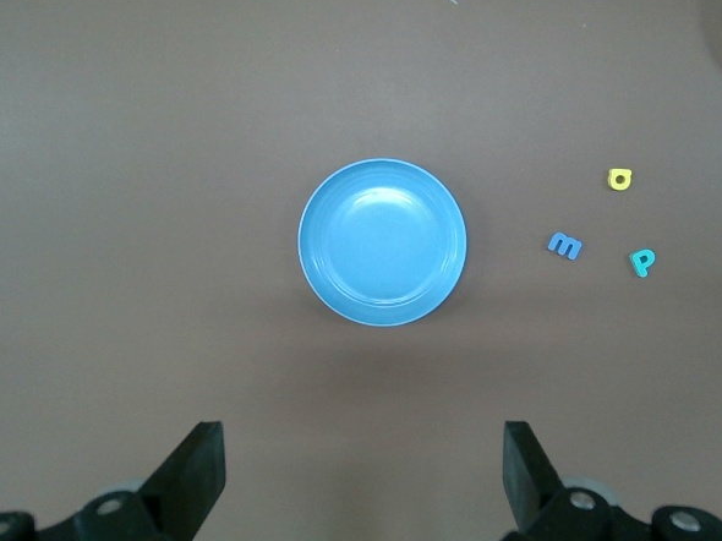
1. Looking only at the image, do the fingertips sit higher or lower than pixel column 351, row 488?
Higher.
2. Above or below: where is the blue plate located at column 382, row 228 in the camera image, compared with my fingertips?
Above.
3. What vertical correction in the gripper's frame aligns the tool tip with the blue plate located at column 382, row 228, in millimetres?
up 55
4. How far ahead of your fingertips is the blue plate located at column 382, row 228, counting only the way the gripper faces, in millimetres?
413
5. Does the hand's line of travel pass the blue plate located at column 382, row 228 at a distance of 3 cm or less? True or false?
False.
